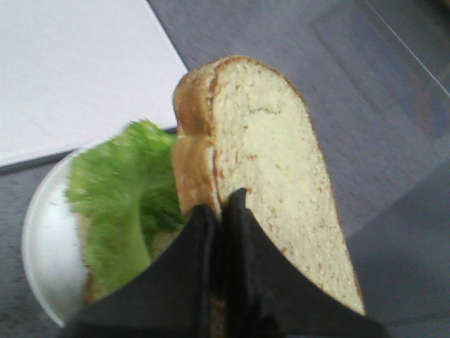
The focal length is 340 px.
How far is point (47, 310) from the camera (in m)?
0.226
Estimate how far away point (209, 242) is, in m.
0.100
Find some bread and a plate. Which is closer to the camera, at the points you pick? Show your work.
Bread: pixel (246, 132), depth ≈ 14.1 cm
Plate: pixel (55, 270), depth ≈ 25.1 cm
Depths: 14.1 < 25.1
Closer to the camera: bread
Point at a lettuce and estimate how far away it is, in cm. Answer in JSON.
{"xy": [122, 188], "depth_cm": 27.5}
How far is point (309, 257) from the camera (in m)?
0.158
